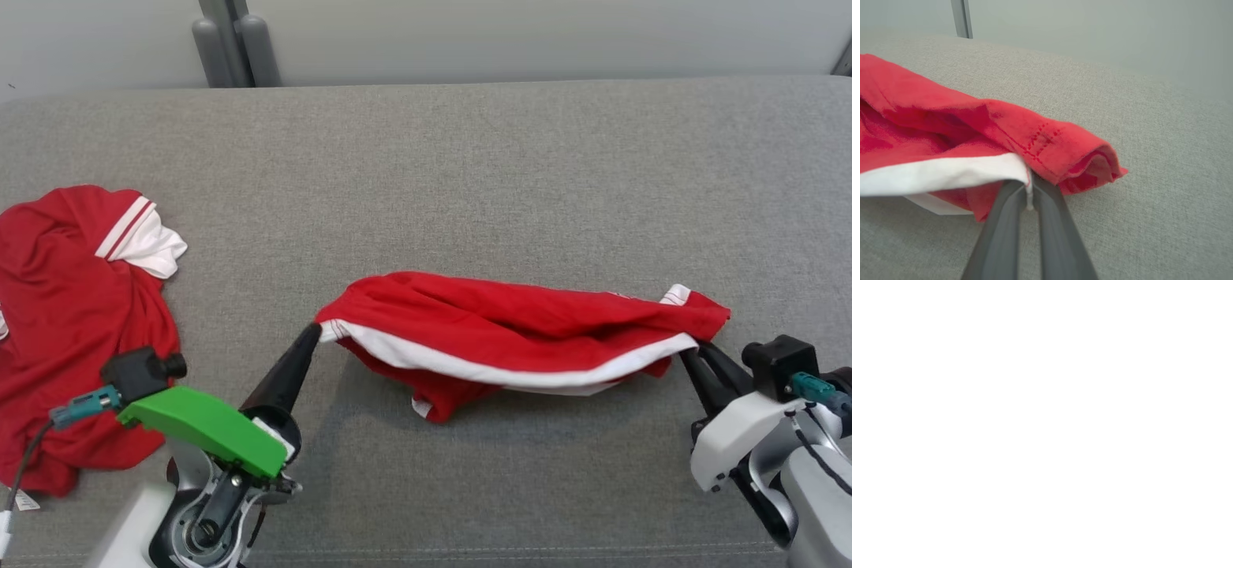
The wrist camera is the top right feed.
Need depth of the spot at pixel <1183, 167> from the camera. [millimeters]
192 mm

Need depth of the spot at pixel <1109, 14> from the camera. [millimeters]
537 mm

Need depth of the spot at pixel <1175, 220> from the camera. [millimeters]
155 mm

